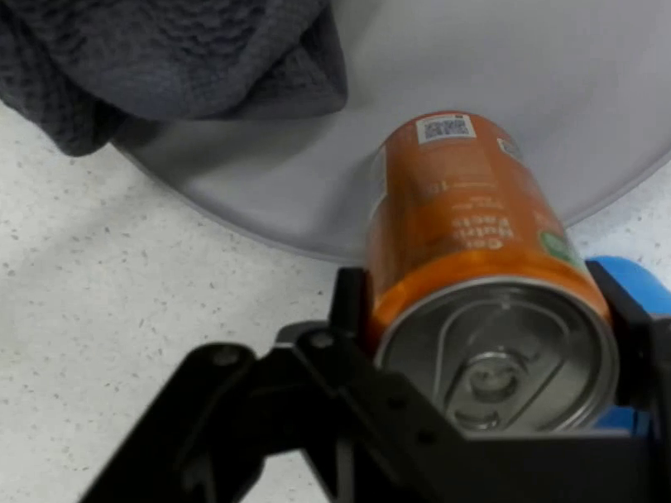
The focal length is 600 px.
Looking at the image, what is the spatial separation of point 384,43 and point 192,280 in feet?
0.45

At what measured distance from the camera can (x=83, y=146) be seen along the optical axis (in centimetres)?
19.5

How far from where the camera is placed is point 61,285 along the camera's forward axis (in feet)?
0.93

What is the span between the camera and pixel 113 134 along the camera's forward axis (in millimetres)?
213

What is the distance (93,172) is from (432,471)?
21.9cm

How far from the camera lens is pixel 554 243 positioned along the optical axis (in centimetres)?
14.0

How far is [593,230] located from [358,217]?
10.2 cm

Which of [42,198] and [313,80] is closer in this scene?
[313,80]

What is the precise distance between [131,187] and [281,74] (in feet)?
0.36

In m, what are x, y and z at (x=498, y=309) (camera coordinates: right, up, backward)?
(0.038, -0.013, -0.138)

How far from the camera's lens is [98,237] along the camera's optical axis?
270mm

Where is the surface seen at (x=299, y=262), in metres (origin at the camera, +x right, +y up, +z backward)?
(-0.016, -0.005, -0.271)

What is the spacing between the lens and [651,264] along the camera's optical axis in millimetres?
263

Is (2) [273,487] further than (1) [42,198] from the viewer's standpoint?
Yes

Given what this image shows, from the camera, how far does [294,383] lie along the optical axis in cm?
11.5

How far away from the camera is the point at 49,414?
323 mm

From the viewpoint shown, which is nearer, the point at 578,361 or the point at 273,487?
the point at 578,361

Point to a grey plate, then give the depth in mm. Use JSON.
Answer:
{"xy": [591, 66], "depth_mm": 217}
